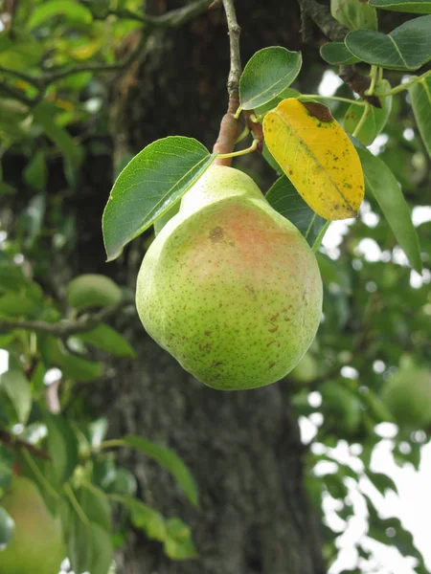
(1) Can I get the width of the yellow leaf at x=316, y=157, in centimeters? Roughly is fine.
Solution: 3cm
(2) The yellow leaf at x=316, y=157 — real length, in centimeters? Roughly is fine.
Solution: 6cm
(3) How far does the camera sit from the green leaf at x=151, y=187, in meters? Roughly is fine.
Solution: 0.42m
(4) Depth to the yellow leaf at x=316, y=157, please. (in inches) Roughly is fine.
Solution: 17in
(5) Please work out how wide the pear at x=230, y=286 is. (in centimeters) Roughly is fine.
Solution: 7cm
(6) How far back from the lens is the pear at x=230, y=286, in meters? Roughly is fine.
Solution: 0.41m
